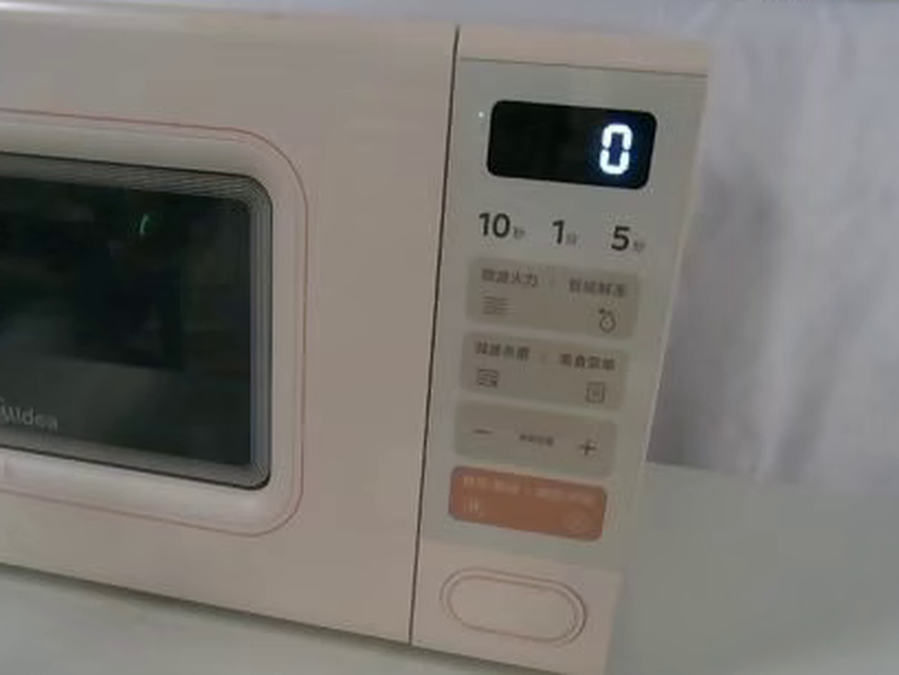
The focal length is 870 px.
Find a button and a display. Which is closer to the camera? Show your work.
Button: at (493, 601), depth ≈ 34.7 cm
Display: at (550, 144), depth ≈ 28.0 cm
Depths: 28.0 < 34.7
Closer to the camera: display
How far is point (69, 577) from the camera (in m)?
0.41
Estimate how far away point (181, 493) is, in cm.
36.5
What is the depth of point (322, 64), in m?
0.29
